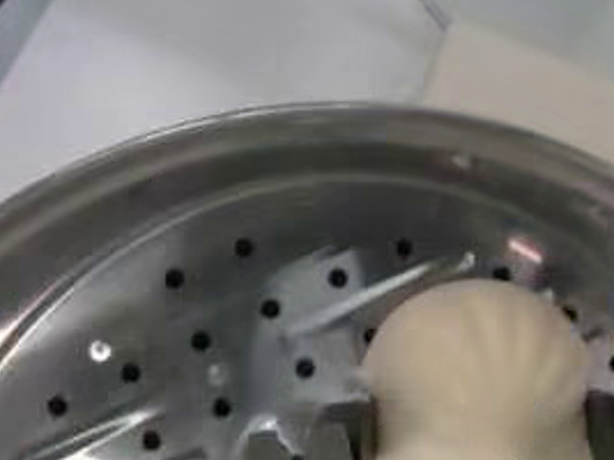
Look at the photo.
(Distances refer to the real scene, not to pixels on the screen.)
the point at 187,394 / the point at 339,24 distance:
24 cm
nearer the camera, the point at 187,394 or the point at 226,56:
the point at 187,394
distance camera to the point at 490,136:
25 cm
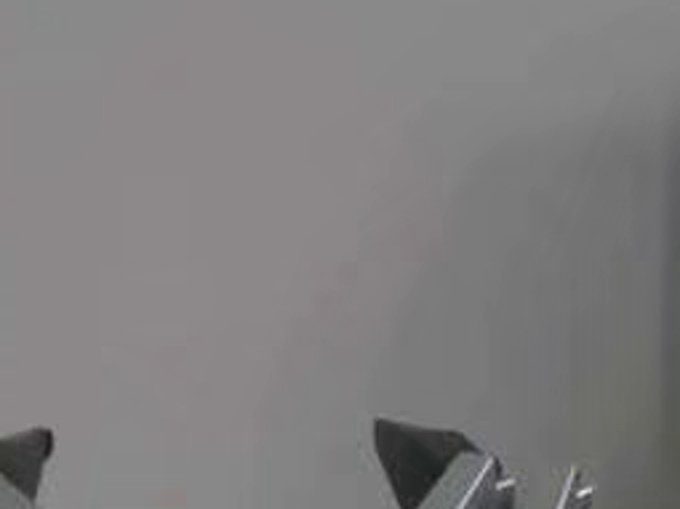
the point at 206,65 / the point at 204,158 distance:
6 cm
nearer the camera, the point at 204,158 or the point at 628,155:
the point at 204,158
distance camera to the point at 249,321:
54 cm
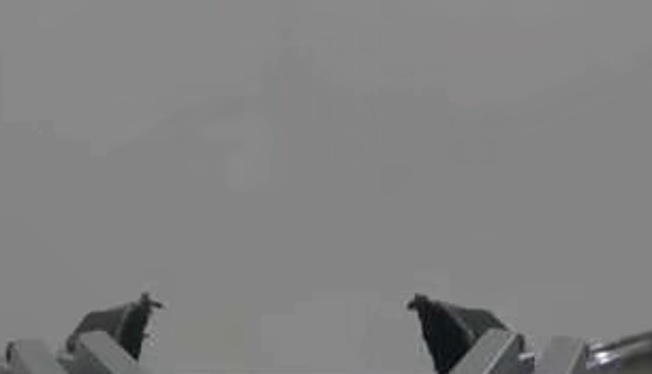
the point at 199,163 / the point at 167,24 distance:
13 cm
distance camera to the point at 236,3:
65 cm
